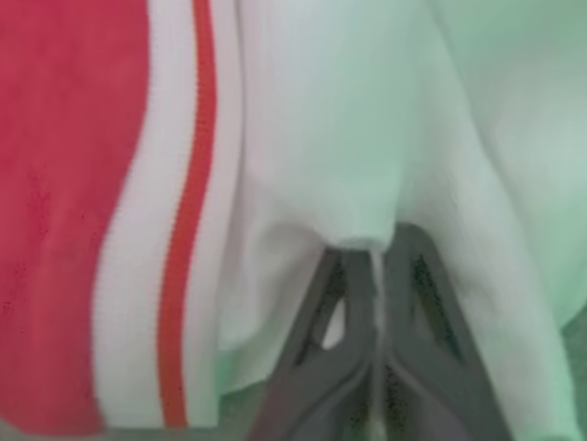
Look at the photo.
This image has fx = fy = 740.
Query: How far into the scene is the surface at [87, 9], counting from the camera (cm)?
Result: 12.9
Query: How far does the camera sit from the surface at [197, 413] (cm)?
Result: 12.2
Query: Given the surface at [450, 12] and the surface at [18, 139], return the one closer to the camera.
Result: surface at [450, 12]
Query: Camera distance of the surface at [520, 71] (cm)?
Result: 11.4
